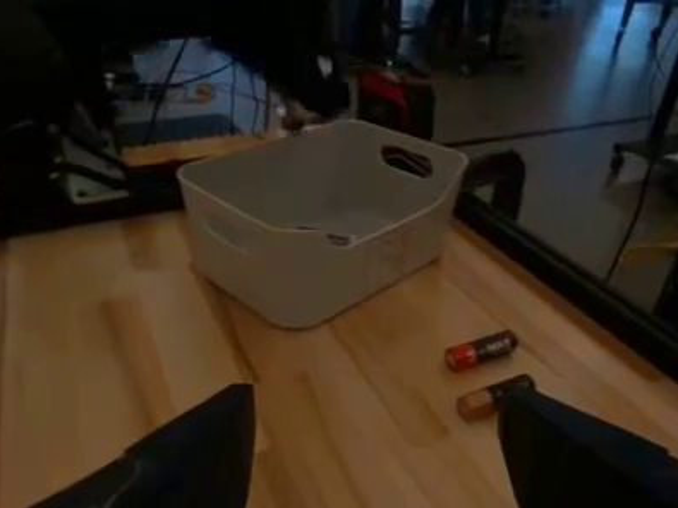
- How far must I translate sideways so my jaws align with the battery located at (x=495, y=345)? (Unit: cm) Round it.
- 10 centimetres to the right.
- What's the forward offset of the battery located at (x=495, y=345) from the fingertips along the tool axis? (Unit: cm) Round it.
- Approx. 23 centimetres.
